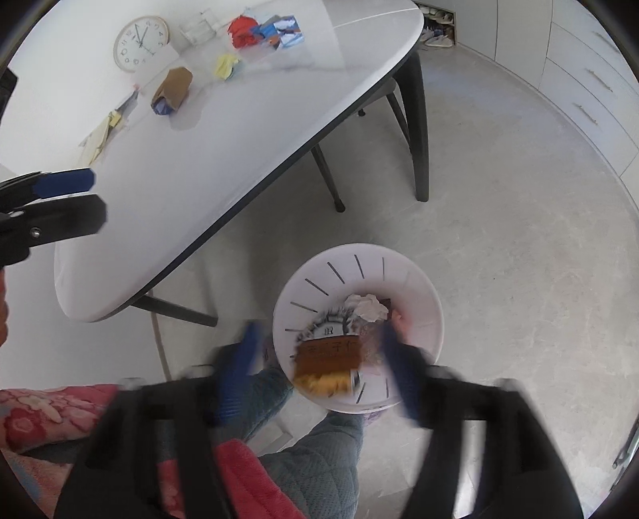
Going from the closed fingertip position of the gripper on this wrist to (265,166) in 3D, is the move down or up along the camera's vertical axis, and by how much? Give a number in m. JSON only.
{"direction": "up", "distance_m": 0.111}

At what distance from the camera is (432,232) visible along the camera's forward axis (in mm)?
862

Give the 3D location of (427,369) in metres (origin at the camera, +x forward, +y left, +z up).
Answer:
(0.079, -0.040, -0.039)

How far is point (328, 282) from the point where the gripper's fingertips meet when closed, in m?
0.326

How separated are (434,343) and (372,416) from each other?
560 millimetres

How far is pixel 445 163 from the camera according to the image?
0.923m

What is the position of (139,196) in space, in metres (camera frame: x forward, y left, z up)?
(0.241, 0.225, 0.084)

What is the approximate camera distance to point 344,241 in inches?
37.65

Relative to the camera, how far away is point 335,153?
43.07 inches

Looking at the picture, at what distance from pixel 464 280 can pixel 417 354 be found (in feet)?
2.766

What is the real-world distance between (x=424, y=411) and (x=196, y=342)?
1.205 m

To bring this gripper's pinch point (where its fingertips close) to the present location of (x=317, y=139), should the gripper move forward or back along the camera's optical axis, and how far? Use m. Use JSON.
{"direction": "forward", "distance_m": 0.055}

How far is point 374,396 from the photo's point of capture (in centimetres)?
34.1

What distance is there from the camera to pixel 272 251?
3.414 feet

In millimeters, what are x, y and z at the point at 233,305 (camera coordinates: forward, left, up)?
(1028, 375, -184)

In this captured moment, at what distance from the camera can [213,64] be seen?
0.333 metres

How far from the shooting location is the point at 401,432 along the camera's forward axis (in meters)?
0.690

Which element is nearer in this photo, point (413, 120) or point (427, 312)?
point (427, 312)

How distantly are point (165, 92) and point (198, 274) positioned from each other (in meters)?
1.008

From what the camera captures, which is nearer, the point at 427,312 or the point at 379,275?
the point at 427,312

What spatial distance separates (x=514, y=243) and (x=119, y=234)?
1139mm

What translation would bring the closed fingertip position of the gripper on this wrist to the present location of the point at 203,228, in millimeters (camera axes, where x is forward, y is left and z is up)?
(53, 95, 65)

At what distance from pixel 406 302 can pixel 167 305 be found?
786mm

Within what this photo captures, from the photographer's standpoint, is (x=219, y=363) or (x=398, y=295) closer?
(x=219, y=363)

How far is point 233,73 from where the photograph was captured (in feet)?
0.895

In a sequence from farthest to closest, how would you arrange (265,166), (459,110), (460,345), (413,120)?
(459,110) → (460,345) → (413,120) → (265,166)

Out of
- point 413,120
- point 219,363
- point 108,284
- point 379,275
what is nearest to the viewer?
point 219,363
